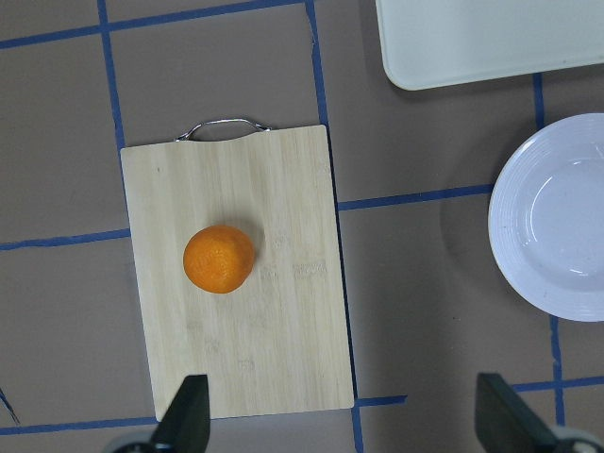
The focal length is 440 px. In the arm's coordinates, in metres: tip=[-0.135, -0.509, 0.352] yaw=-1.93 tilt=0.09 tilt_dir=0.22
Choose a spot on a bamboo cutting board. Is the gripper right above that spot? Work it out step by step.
Bamboo cutting board: at (269, 340)
Spot straight below the gripper: (333, 265)
Error right in the image: about -0.077 m
Error up in the image: about -0.089 m
Image right, in the arm's axes = (cos(yaw), sin(yaw)) = (cos(-1.93), sin(-1.93)) = (-0.352, -0.936)
Image up, in the arm's axes = (-sin(yaw), cos(yaw)) = (0.936, -0.352)
Move = error right * image right + error up * image up = -0.077 * (-0.352, -0.936) + (-0.089) * (0.936, -0.352) = (-0.056, 0.103) m
Target = tip + move = (-0.135, -0.509) + (-0.056, 0.103) = (-0.191, -0.406) m
Distance to move = sqrt((-0.056)^2 + 0.103^2) = 0.117 m
Lined up (within 0.02 m)? 0.117 >= 0.02, so no
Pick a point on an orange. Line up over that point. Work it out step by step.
Orange: at (219, 254)
Spot straight below the gripper: (333, 265)
Error right in the image: about -0.114 m
Error up in the image: about 0.022 m
Image right, in the arm's axes = (cos(yaw), sin(yaw)) = (cos(-1.93), sin(-1.93)) = (-0.352, -0.936)
Image up, in the arm's axes = (-sin(yaw), cos(yaw)) = (0.936, -0.352)
Move = error right * image right + error up * image up = -0.114 * (-0.352, -0.936) + 0.022 * (0.936, -0.352) = (0.061, 0.099) m
Target = tip + move = (-0.135, -0.509) + (0.061, 0.099) = (-0.074, -0.410) m
Distance to move = sqrt(0.061^2 + 0.099^2) = 0.116 m
Lined up before moving (within 0.02 m)? 0.116 >= 0.02, so no
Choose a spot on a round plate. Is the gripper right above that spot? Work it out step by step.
Round plate: at (545, 209)
Spot straight below the gripper: (333, 265)
Error right in the image: about 0.239 m
Error up in the image: about 0.061 m
Image right, in the arm's axes = (cos(yaw), sin(yaw)) = (cos(-1.93), sin(-1.93)) = (-0.352, -0.936)
Image up, in the arm's axes = (-sin(yaw), cos(yaw)) = (0.936, -0.352)
Move = error right * image right + error up * image up = 0.239 * (-0.352, -0.936) + 0.061 * (0.936, -0.352) = (-0.027, -0.245) m
Target = tip + move = (-0.135, -0.509) + (-0.027, -0.245) = (-0.162, -0.754) m
Distance to move = sqrt((-0.027)^2 + (-0.245)^2) = 0.246 m
Lined up (within 0.02 m)? 0.246 >= 0.02, so no
